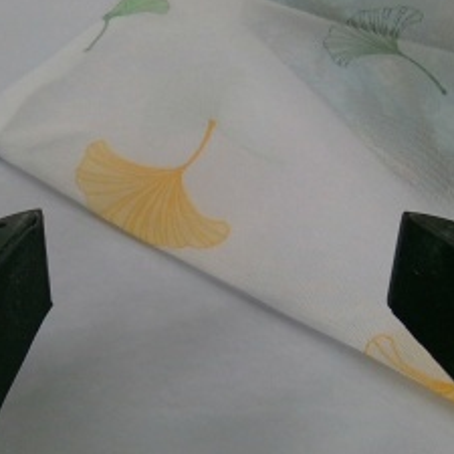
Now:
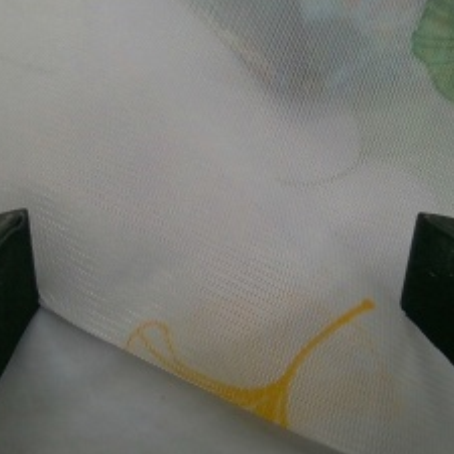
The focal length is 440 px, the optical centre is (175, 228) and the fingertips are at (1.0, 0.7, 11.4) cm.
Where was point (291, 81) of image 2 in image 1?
[436, 187]
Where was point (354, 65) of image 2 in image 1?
out of view
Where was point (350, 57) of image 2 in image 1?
out of view
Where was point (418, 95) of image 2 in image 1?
out of view
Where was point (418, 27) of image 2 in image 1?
out of view
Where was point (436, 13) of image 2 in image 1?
out of view
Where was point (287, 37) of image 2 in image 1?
[427, 158]
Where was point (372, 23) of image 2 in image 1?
out of view
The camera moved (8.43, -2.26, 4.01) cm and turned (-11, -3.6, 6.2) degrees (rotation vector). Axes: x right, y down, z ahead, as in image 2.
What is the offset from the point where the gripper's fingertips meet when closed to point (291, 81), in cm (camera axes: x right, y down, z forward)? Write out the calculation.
In image 1: (436, 187)
Lens distortion: small
Corrected for the turn = (436, 187) rotated by (11, 3.6, -6.2) degrees = (477, 63)
Parallax in x = 477 - 291 = 186 px
Pixels from centre = 477 - 175 = 302 px
Depth = (focal length * move right - pixels from centre * move ahead) / parallax = (440 * 8.43 - 302 * 4.01) / 186 = (3709.2 - 1211.02) / 186 = 2498.18 / 186 = 13.4 cm
Right of the camera = (x - centre x) * depth / focal length = (291 - 175) * 13.4 / 440 = 3.5 cm
Down from the camera = (y - centre y) * depth / focal length = (81 - 228) * 13.4 / 440 = -4.5 cm
From the fingertips = (right, down, depth) - fingertips = (3.5, -4.5, 13.4) - (1.0, 0.7, 11.4) = (2.5, -5.2, 2.0) cm
Is that point where the fingertips would close? no
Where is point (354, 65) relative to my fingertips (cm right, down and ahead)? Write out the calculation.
In image 1: out of view, so can't triangulate
Estimated depth ~ 12.5 cm
Right of the camera = (x - centre x) * depth / focal length = (354 - 175) * 12.5 / 440 = 5.1 cm
Down from the camera = (y - centre y) * depth / focal length = (65 - 228) * 12.5 / 440 = -4.6 cm
From the fingertips = (right, down, depth) - fingertips = (5.1, -4.6, 12.5) - (1.0, 0.7, 11.4) = (4.1, -5.3, 1.1) cm
Is that point where the fingertips would close? no
